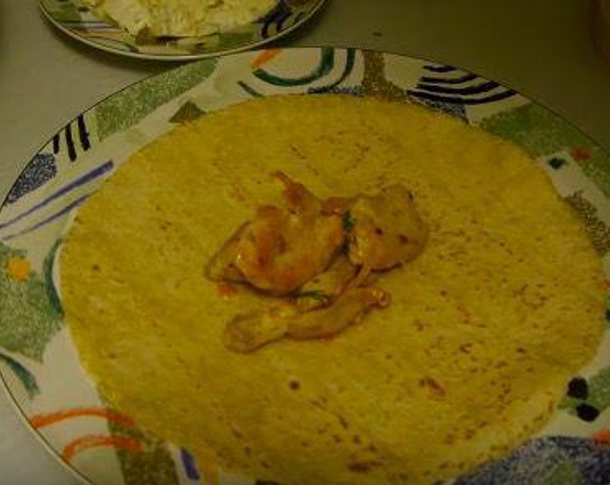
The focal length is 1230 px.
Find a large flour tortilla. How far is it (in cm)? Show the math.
Location: (384, 366)
Edges: (65, 279), (599, 312)
Size in the image = √((599 − 65)² + (312 − 279)²) = 535 px
Actual size ≈ 22.0 cm
Depth = focal length × actual size ÷ size in the image = 1230 × 22.0 ÷ 535 = 50.6 cm
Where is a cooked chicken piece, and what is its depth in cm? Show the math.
Location: (302, 322)
Edges: (224, 340), (388, 299)
Size in the image = √((388 − 224)² + (340 − 299)²) = 169 px
Actual size ≈ 6.8 cm
Depth = focal length × actual size ÷ size in the image = 1230 × 6.8 ÷ 169 = 49.5 cm
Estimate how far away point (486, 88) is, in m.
0.59
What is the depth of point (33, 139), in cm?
60.5
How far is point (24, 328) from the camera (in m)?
0.49
